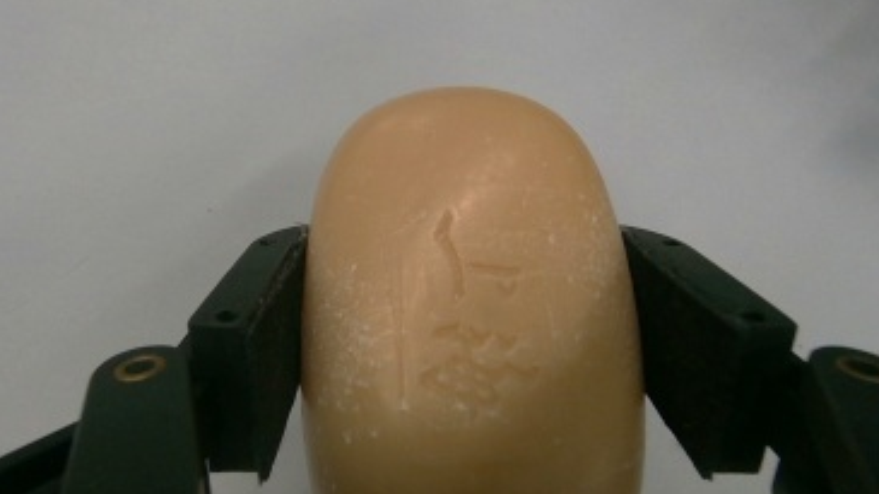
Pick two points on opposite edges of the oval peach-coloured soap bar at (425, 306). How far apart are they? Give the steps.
True size ~ 5.3 cm
Edge pixels: (304, 306), (632, 306)
Apparent size = 632 - 304 = 328 px
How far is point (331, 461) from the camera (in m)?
0.076
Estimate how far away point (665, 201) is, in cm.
15.9
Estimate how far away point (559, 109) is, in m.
0.173
